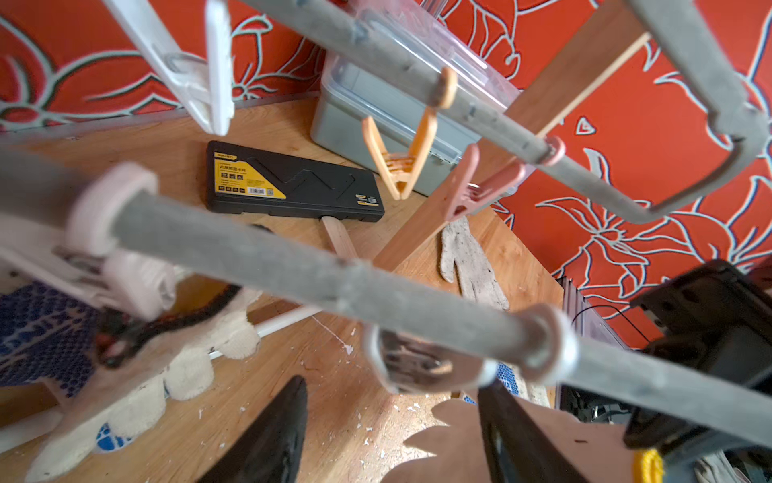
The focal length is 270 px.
Find the distance between the black case at <325, 190> and the camera.
Close to 40.5 cm.
Let me know the length of the black case at <325, 190>.
close to 24.2 cm
